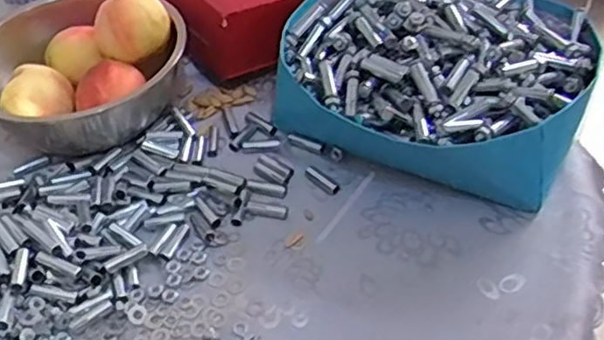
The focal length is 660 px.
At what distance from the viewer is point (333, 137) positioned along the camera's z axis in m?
0.653

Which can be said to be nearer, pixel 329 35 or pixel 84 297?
pixel 84 297

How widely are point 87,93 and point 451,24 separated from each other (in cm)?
36.9

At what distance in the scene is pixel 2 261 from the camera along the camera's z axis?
0.554 meters

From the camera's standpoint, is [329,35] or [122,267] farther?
[329,35]

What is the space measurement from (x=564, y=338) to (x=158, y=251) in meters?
0.343

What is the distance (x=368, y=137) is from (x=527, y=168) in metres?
0.136

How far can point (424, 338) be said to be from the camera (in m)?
0.532

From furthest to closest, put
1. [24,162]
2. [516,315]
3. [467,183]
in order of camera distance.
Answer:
[24,162], [467,183], [516,315]

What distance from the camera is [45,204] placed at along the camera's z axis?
0.613 metres

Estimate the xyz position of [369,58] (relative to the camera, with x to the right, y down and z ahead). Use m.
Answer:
(0.063, -0.104, 0.622)

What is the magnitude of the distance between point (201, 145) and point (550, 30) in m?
0.366

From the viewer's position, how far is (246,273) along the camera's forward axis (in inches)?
23.04

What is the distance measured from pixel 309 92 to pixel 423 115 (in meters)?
0.106

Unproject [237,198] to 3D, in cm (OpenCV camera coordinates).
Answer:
(-6.2, 2.8, 63.2)

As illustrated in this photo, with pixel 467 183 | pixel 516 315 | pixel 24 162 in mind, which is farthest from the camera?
pixel 24 162

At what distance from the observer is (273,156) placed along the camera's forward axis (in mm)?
682

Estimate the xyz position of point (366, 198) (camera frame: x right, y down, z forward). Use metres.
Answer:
(0.061, 0.028, 0.640)

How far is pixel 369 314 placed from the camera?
549mm

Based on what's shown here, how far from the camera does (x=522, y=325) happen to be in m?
0.536

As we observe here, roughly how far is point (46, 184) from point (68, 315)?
153 millimetres

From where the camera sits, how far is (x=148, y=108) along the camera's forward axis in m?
0.705
